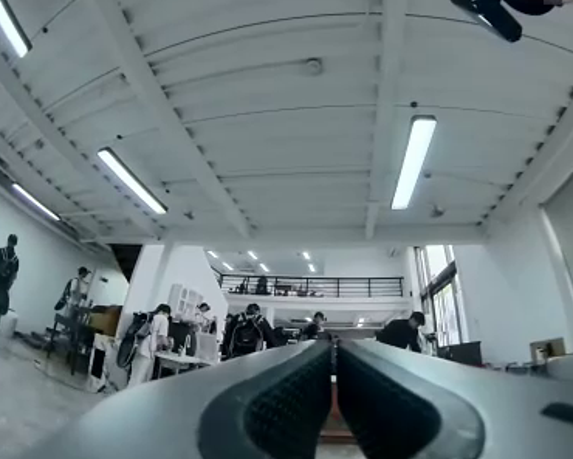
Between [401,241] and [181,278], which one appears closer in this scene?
[401,241]

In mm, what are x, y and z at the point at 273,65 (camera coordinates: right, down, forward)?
(-140, -1235, 1558)

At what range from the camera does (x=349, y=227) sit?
344.6 cm

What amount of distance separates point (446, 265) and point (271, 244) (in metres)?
3.945

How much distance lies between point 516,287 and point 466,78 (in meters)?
2.740

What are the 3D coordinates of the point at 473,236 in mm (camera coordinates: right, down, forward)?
(2873, 128, 2892)

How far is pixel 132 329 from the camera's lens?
9.195 ft

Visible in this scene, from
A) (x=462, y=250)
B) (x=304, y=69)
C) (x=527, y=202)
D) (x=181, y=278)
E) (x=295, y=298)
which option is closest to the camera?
(x=304, y=69)

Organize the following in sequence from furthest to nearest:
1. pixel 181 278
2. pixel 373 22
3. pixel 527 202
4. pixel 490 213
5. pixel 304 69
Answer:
pixel 181 278
pixel 490 213
pixel 527 202
pixel 304 69
pixel 373 22

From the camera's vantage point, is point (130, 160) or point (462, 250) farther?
point (462, 250)

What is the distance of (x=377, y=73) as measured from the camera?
4.751ft

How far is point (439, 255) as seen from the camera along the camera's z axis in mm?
4788

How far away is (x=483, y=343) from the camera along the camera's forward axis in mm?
2750

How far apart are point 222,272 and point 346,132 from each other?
530.8 cm

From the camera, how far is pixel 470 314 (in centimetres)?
327.6

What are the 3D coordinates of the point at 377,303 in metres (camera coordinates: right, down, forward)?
(2.196, 1.856, 5.316)

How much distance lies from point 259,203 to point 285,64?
6.393 feet

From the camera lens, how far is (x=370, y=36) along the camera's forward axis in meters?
1.225

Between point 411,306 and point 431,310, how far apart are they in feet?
1.691

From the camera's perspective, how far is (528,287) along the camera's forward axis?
188.9 cm

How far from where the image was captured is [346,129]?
196.5cm

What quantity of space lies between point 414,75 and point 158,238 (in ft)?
15.061

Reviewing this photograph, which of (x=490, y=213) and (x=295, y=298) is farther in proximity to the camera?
(x=295, y=298)
